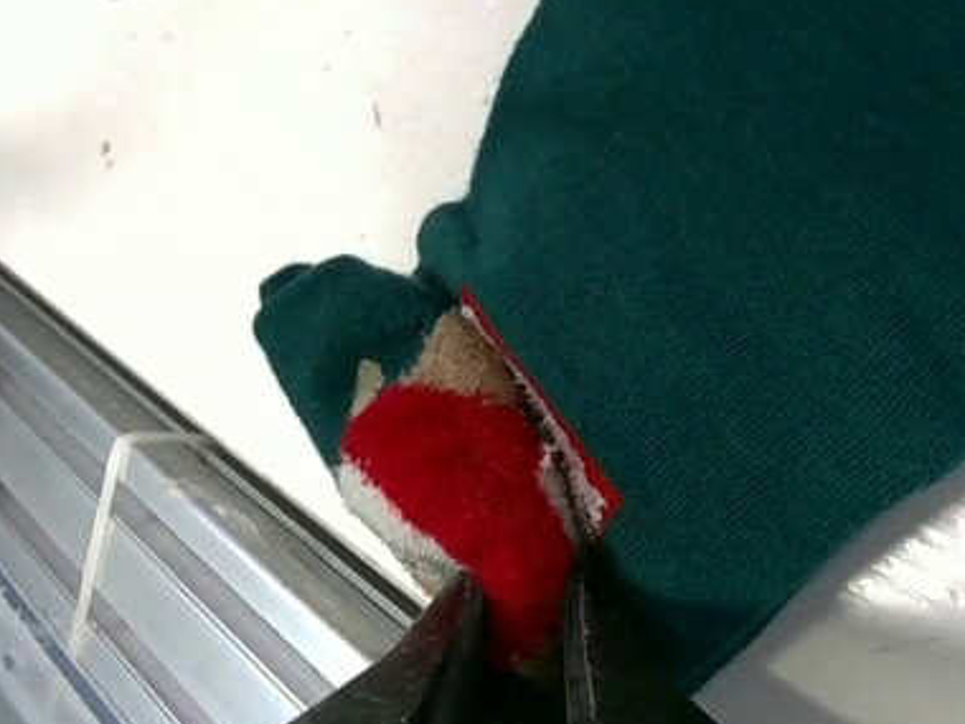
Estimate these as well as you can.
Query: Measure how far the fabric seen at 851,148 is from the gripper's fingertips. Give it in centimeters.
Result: Approx. 7.6 cm.
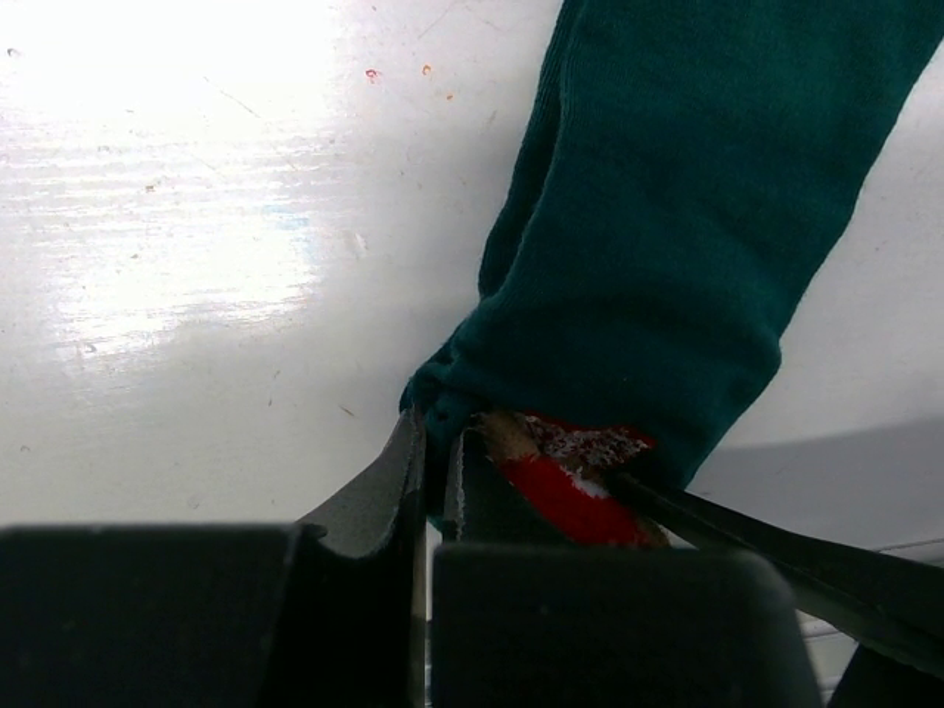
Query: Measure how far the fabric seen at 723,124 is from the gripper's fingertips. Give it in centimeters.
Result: Approx. 9.7 cm.
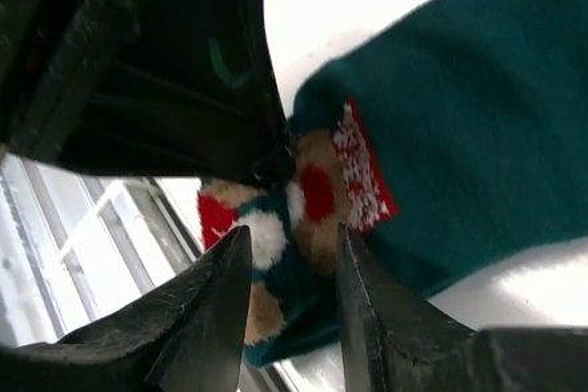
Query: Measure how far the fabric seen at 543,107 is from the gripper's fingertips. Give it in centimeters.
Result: Approx. 7.8 cm.
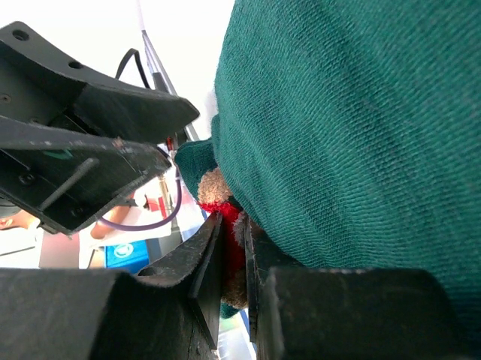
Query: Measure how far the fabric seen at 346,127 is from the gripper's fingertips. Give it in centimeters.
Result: Approx. 9.6 cm.
